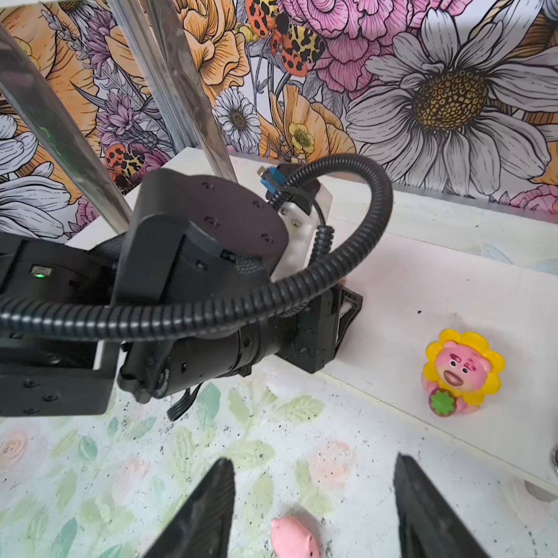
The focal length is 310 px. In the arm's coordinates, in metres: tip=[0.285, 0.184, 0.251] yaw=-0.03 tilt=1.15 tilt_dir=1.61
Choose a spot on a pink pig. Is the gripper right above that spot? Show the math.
Pink pig: pixel (292, 537)
Spot straight below the gripper: (353, 532)
Gap right in the picture ≈ -0.052 m
Gap up in the picture ≈ -0.004 m
Picture right, in the arm's axes = (cos(yaw), sin(yaw)) = (cos(-0.03), sin(-0.03)) = (1.000, -0.030)
Picture up, in the arm's axes = (-sin(yaw), cos(yaw)) = (0.030, 1.000)
Move = gap right × picture right + gap up × picture up = -0.052 × (1.000, -0.030) + (-0.004) × (0.030, 1.000) = (-0.052, -0.002) m
Target = tip + move = (0.285, 0.184) + (-0.052, -0.002) = (0.233, 0.182) m
Distance to move = √((-0.052)² + (-0.002)²) = 0.052 m
Lined up (within 0.02 m)? 0.052 ≥ 0.02, so no
